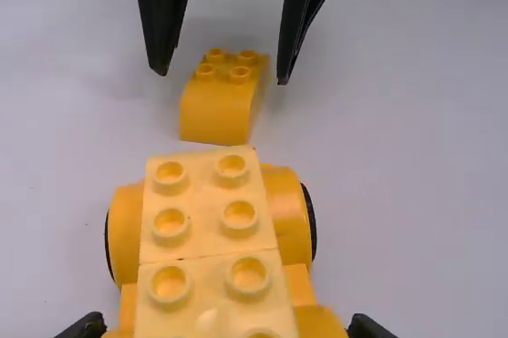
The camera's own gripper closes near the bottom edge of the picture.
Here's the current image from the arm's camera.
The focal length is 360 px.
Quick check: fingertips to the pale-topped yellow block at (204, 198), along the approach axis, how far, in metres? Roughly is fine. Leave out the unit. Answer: 0.01
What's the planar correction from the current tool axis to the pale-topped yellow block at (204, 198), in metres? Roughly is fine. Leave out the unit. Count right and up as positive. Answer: (-0.01, 0.03)
